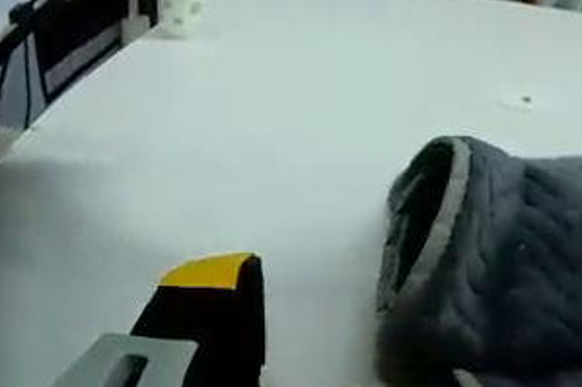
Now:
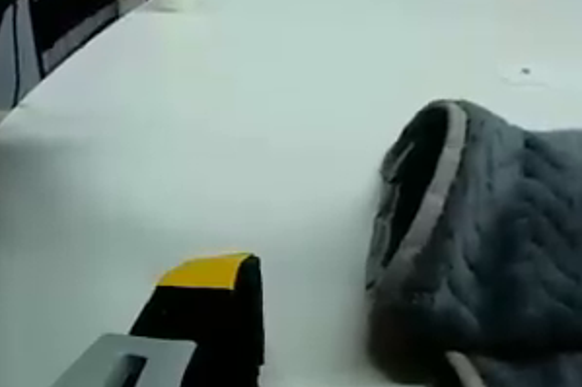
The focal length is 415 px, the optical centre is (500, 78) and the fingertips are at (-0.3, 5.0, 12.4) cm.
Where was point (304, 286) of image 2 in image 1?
[313, 306]
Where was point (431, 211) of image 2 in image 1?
[438, 239]
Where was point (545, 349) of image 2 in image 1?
[548, 367]
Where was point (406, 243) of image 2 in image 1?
[416, 269]
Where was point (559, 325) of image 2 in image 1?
[560, 345]
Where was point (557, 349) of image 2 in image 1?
[559, 366]
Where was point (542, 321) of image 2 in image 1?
[543, 341]
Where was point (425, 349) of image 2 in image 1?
[432, 367]
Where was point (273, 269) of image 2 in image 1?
[281, 289]
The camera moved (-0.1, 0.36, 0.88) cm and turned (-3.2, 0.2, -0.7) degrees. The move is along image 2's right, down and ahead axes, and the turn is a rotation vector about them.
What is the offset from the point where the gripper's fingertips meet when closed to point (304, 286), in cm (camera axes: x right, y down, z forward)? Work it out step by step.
In image 1: (313, 306)
Lens distortion: too large to triangulate
Estimated depth ≈ 14.9 cm
Right of the camera ≈ -8.5 cm
Down from the camera ≈ 9.0 cm
From the fingertips = (right, down, depth) − fingertips = (-8.5, 9.0, 14.9) − (-0.3, 5.0, 12.4) = (-8.2, 4.0, 2.5) cm
Between the fingers? no
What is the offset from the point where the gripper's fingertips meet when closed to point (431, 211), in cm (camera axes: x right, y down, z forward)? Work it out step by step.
In image 1: (438, 239)
Lens distortion: small
Corrected for the turn = (438, 239) rotated by (3.2, -0.2, 0.7) degrees = (436, 212)
Parallax in x = 436 − 431 = 5 px, too small to triangulate
Estimated depth ≈ 13.3 cm
Right of the camera ≈ -2.3 cm
Down from the camera ≈ 4.4 cm
From the fingertips = (right, down, depth) − fingertips = (-2.3, 4.4, 13.3) − (-0.3, 5.0, 12.4) = (-2.0, -0.6, 0.9) cm
Between the fingers? maybe
